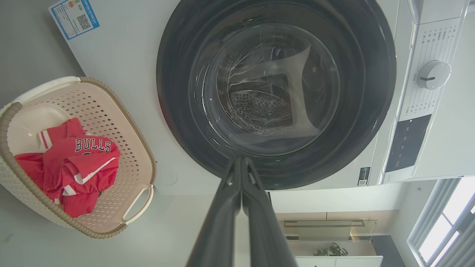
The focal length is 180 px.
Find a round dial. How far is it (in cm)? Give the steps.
Pixel: (433, 75)
Edges: (430, 89), (437, 60)
Span in the image = √((437 - 430)² + (89 - 60)²) = 30 px
Actual span ≈ 4.5 cm
Distance = focal length × actual span / span in the image = 180 × 4.5 / 30 = 27.0 cm
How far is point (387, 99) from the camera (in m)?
0.28
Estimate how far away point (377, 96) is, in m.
0.29
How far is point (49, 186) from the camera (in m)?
0.26
